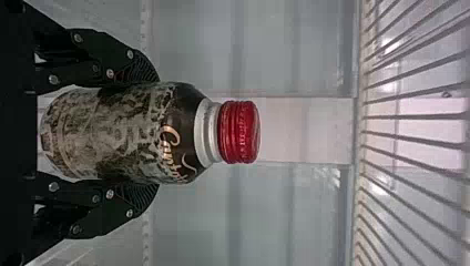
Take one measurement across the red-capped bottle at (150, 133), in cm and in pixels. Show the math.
Physical span ~ 5.6 cm
Endpoints: (150, 83), (150, 182)
Apparent span = 182 - 83 = 99 px
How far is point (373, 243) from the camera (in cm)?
25.8
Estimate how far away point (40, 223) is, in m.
0.104
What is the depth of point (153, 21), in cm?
33.7
